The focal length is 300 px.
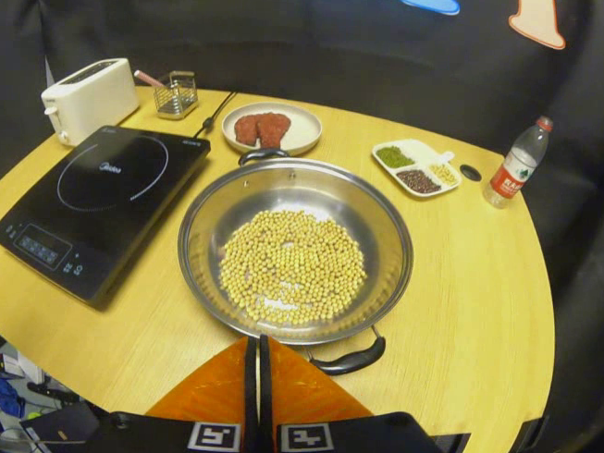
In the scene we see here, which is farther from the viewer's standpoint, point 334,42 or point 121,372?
point 334,42

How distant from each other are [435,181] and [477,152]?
0.262m

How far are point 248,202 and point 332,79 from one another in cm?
48.4

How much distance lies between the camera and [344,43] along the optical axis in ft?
1.881

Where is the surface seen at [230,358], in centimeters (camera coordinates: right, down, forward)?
(-3.0, 6.8, 11.9)

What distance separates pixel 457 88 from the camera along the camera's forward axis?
0.584 metres

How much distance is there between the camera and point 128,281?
0.341 meters

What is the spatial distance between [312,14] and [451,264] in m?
0.649

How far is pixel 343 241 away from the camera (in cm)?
39.9

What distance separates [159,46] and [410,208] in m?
0.809

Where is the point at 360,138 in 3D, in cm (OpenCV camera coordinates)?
(13.4, -22.0, 62.7)

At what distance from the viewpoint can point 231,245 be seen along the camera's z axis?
0.381 m

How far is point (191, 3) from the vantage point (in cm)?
51.0

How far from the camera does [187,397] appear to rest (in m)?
0.084

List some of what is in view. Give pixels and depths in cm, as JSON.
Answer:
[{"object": "cooktop", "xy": [99, 205], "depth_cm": 35.6}, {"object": "table", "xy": [479, 293], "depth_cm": 37.8}, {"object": "tray", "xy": [416, 166], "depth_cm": 54.7}, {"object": "plate", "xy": [303, 128], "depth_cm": 61.7}, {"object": "pot", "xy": [297, 249], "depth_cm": 38.5}]

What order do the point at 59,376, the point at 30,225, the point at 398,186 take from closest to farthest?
1. the point at 59,376
2. the point at 30,225
3. the point at 398,186

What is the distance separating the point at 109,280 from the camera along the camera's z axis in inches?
11.62
